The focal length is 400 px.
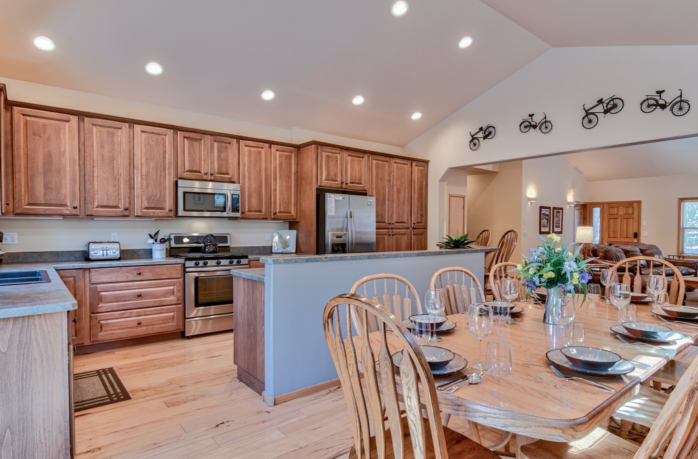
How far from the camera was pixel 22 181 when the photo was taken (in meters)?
3.50

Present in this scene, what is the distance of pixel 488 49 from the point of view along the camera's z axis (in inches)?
183

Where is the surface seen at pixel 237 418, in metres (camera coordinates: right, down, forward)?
(-0.67, 1.13, 2.39)

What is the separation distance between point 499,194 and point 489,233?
957 millimetres

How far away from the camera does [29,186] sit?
3541mm

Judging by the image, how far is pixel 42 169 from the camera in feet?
11.8

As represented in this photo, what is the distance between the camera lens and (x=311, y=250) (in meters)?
4.95

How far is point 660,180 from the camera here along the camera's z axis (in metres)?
10.1

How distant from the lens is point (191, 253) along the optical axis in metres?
4.33

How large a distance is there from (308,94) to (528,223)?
18.4ft

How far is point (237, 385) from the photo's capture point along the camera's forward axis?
2.90 m

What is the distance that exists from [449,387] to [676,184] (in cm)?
1175

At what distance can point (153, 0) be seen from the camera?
321 cm

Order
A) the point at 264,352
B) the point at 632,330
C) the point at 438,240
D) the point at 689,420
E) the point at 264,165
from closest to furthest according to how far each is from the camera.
the point at 689,420, the point at 632,330, the point at 264,352, the point at 264,165, the point at 438,240

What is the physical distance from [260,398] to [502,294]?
1702 mm

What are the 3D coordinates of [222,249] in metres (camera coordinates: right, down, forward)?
(-1.50, 0.25, 4.78)

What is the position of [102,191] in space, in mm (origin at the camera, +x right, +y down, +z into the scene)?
(-2351, -364, 3861)

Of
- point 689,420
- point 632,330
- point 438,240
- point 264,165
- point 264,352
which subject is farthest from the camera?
point 438,240

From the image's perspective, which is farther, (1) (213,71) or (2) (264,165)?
(2) (264,165)

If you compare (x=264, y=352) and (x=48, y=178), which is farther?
(x=48, y=178)

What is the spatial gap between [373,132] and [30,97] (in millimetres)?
3993

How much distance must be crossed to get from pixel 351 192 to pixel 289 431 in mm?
3599

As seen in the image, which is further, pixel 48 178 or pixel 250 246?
pixel 250 246
